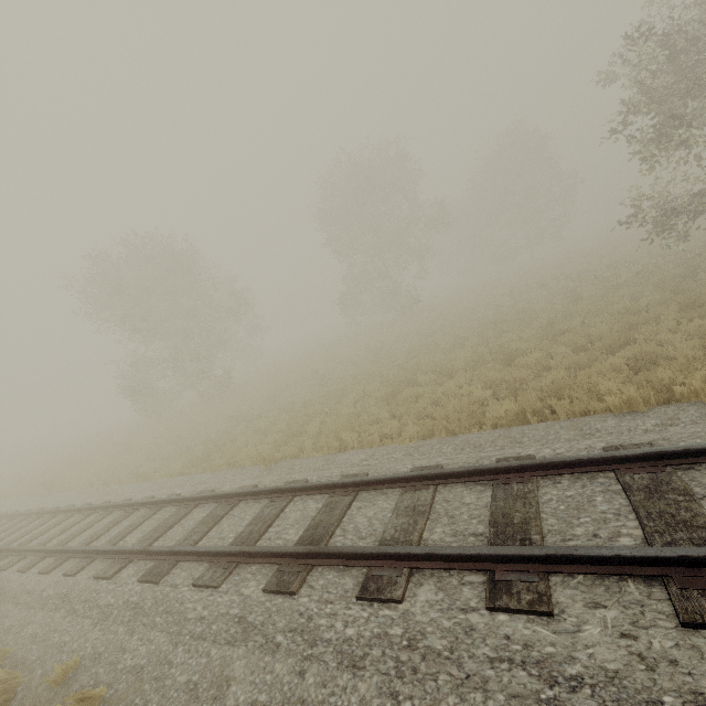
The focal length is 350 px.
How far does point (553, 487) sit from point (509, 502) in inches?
24.2

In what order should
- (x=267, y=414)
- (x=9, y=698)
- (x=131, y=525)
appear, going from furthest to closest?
(x=267, y=414) > (x=131, y=525) > (x=9, y=698)

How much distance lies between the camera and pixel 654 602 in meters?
2.80

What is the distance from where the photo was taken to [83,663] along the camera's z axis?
465 centimetres

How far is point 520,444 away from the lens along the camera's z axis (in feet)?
19.4

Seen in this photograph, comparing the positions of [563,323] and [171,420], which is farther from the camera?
[171,420]

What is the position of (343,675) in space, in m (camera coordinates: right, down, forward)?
(-0.09, 3.00, 3.29)

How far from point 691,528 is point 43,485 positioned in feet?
66.7

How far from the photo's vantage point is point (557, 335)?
11.6 meters

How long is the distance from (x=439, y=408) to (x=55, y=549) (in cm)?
918

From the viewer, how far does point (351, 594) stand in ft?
13.0

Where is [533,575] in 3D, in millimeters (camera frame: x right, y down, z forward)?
(1700, 2096, 3328)

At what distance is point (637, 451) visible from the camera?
4172mm

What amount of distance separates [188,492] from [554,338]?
11.9 metres

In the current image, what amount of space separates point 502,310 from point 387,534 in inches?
669

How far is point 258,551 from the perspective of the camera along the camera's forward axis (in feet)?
16.4

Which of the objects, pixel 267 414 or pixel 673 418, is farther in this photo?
pixel 267 414

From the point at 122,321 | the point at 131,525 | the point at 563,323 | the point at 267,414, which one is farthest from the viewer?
the point at 122,321

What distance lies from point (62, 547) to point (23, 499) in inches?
481

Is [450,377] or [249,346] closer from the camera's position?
[450,377]

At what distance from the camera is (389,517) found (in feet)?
16.2

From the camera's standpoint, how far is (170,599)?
5.06m
